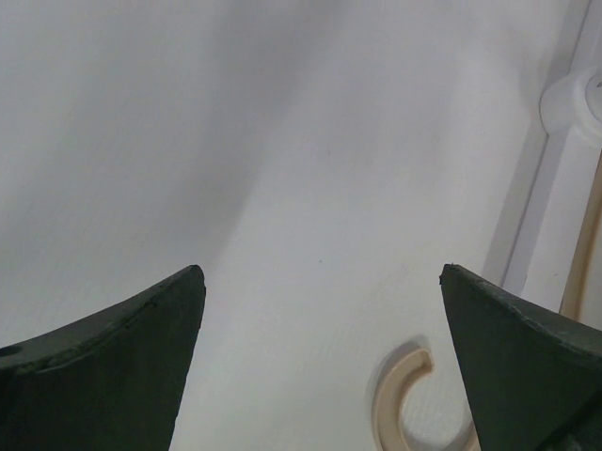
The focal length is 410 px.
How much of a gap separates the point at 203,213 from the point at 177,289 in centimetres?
10.8

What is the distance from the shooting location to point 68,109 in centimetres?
22.6

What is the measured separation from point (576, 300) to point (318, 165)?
194mm

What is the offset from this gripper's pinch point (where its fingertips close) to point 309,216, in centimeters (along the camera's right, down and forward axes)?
(-0.3, -2.4, 8.9)

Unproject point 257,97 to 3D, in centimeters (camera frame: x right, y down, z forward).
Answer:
(-2.6, -7.8, 24.7)

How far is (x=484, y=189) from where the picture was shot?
262mm

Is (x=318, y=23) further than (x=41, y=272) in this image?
Yes

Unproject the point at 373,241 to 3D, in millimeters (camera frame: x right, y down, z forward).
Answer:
(44, 9, 242)

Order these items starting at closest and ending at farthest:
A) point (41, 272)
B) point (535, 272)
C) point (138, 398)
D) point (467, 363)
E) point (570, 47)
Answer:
point (138, 398) < point (467, 363) < point (41, 272) < point (535, 272) < point (570, 47)

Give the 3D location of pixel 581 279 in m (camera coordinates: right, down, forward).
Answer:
(0.191, 0.037, 0.260)

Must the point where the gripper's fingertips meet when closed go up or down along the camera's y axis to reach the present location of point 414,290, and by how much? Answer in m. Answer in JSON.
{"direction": "down", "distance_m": 0.021}

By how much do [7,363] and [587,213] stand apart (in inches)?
12.68

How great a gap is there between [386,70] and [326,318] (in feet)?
0.544

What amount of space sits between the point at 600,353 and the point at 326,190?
0.609 ft

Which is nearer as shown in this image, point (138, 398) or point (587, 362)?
point (587, 362)

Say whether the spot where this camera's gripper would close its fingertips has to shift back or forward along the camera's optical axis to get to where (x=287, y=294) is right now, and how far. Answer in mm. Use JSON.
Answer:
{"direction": "forward", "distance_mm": 78}

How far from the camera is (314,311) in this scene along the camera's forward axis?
227 mm

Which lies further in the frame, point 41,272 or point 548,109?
point 548,109

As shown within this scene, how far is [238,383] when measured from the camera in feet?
0.701

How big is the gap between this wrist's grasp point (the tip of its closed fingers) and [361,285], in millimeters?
92

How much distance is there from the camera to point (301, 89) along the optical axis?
253 mm

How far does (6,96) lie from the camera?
0.729 feet

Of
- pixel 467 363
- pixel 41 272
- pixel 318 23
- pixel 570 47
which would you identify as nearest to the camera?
pixel 467 363

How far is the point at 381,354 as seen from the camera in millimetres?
229

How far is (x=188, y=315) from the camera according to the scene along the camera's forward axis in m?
0.134

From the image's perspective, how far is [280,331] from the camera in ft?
0.729

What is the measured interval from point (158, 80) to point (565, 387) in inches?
9.50
